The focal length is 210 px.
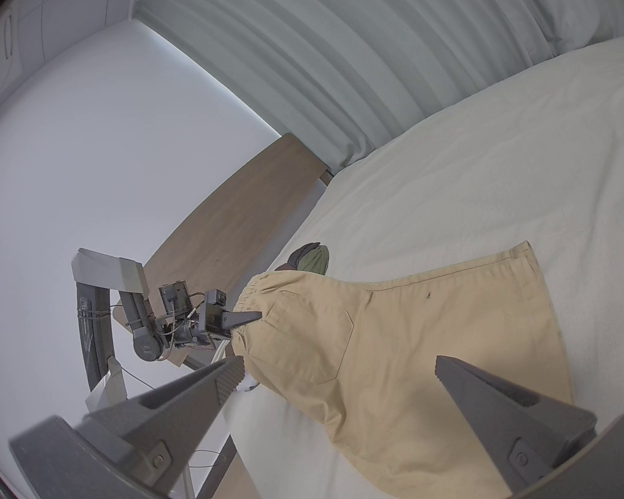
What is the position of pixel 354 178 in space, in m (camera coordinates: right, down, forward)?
(0.209, -0.357, 0.997)

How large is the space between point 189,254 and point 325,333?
0.862 meters

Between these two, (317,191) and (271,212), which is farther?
(317,191)

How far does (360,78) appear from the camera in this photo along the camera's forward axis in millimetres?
883

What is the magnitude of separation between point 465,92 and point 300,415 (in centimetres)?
131.7

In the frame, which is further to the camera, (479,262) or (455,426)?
(479,262)

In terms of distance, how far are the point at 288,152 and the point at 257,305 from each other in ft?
4.024

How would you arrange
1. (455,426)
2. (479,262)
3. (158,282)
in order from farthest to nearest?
1. (158,282)
2. (479,262)
3. (455,426)

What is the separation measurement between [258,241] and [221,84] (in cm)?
123.5

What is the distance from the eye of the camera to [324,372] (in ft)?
0.875

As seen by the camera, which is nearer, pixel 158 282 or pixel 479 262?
pixel 479 262

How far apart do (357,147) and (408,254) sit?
1.121m

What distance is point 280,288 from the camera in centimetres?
36.3

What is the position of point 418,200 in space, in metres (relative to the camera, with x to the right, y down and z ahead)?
(0.244, -0.115, 0.432)

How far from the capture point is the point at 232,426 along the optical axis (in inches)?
15.63

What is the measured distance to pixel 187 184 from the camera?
1030mm

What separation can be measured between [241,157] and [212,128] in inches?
10.98

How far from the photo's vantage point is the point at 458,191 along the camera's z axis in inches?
13.34

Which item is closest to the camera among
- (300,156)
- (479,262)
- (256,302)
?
(479,262)

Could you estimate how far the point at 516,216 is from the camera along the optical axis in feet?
0.662

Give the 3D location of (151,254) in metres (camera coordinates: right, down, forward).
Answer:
(-0.770, 0.020, 0.871)

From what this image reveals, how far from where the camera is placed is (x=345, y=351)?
28.4 centimetres

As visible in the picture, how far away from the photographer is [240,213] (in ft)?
3.562
